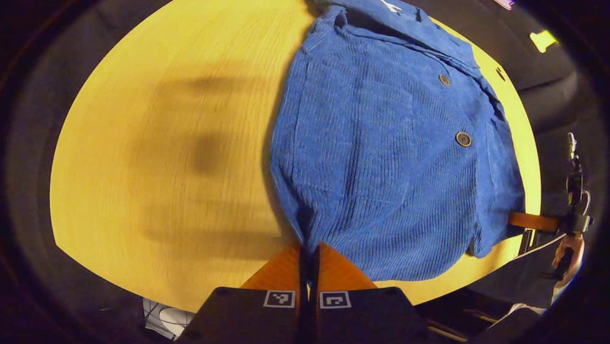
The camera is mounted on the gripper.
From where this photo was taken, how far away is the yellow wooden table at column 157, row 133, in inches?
6.1 inches
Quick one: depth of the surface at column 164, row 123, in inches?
6.2 inches
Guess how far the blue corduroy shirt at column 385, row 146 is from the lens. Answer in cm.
16.4 centimetres
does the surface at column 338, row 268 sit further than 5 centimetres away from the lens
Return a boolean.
True
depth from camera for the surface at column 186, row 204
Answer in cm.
15.0 centimetres
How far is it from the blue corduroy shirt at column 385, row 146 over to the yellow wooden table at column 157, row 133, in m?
0.216 metres
